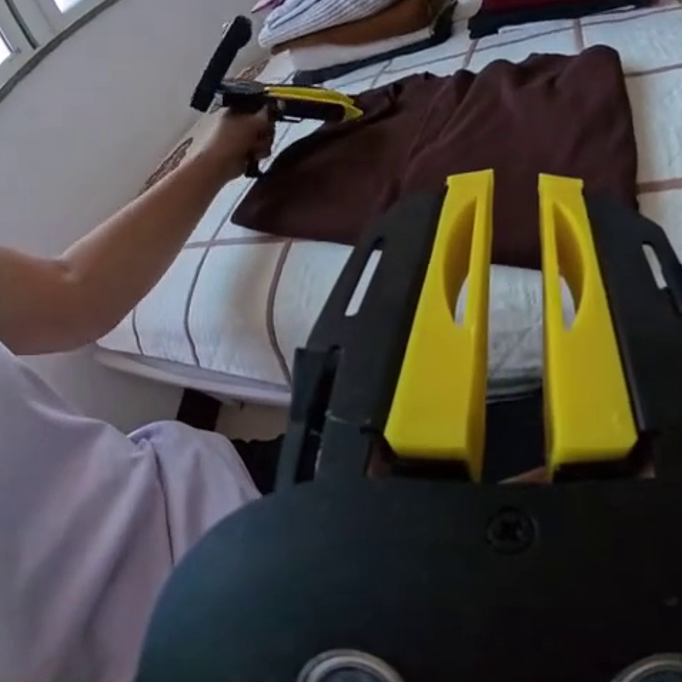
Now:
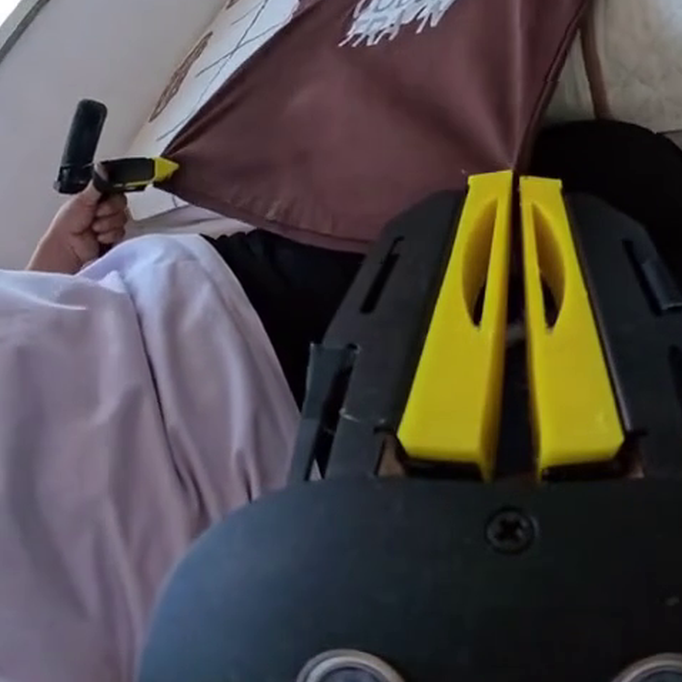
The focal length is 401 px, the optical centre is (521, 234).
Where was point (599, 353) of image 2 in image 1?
moved
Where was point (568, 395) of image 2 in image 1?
moved
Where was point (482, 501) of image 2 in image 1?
on the gripper
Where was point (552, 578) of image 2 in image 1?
on the gripper
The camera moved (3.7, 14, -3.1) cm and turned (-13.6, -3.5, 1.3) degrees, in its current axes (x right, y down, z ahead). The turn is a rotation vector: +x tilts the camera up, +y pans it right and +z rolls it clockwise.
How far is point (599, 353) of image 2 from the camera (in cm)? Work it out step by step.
Same point in image 1: it moved, so can't triangulate
Depth by eye: about 7.2 cm
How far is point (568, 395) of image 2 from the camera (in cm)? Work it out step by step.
Same point in image 1: it moved, so can't triangulate
Depth by eye: about 6.6 cm
